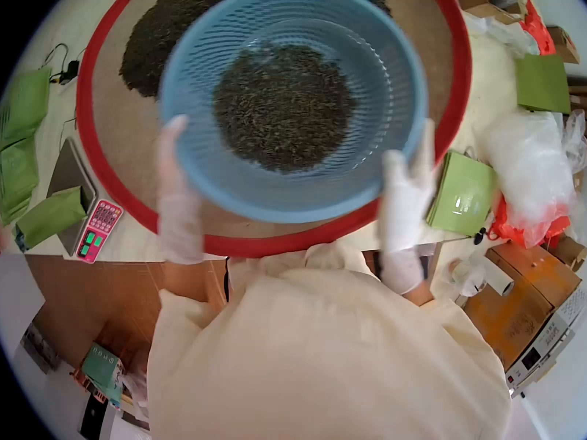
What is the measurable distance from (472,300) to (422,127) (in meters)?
0.895

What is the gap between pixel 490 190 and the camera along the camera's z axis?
52.4 cm

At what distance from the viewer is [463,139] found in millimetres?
487

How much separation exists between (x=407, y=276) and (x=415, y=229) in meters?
0.069

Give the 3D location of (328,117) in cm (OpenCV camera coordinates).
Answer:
(4.9, -15.4, 31.1)

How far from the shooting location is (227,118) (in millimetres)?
307

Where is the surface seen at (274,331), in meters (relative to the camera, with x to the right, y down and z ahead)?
(-0.022, 0.114, 0.213)

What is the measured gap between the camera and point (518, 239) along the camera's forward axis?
52.9cm

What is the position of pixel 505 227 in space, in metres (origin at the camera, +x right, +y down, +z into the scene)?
(0.765, 0.029, 0.550)

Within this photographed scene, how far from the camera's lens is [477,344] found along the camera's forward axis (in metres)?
0.161

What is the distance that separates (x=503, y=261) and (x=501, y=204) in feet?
0.716

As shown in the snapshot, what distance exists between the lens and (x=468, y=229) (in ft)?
1.887

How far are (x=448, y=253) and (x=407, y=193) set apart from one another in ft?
1.951

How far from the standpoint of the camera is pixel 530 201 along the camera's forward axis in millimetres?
425

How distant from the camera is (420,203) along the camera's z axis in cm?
22.5

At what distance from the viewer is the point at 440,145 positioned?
1.122 feet

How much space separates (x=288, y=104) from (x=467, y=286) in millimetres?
692
